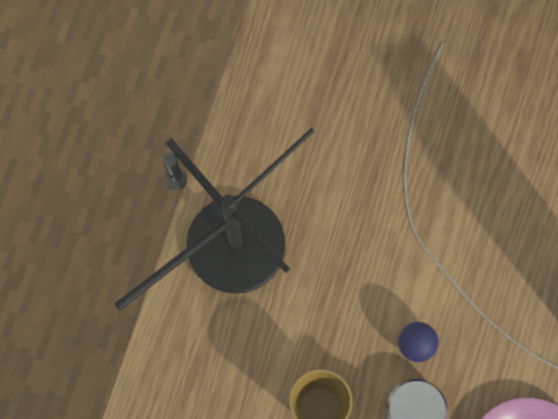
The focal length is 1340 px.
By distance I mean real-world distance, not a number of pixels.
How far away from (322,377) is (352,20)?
21.63 inches

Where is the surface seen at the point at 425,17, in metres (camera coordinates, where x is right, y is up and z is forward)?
(0.220, 0.289, 2.022)

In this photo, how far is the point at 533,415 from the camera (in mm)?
1868

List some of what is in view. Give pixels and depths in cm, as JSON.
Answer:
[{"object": "ball", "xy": [418, 341], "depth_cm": 184.9}]

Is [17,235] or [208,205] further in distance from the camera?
[17,235]

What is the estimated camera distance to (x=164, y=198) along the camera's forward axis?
110.46 inches

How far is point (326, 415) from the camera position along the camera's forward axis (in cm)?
187.7

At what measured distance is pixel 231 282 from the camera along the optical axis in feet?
6.279

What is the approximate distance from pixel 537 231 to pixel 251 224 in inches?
16.32

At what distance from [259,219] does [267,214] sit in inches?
0.54

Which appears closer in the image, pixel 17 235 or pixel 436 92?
pixel 436 92

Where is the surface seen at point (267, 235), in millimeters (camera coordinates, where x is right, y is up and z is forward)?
(-17, -37, 1930)

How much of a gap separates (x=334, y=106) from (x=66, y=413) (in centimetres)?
104.0

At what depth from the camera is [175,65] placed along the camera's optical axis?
287.6cm

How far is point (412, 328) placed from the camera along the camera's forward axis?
185.9 cm

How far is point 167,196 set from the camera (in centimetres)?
280.7

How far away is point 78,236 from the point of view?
109.77 inches

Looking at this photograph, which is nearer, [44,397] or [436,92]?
[436,92]
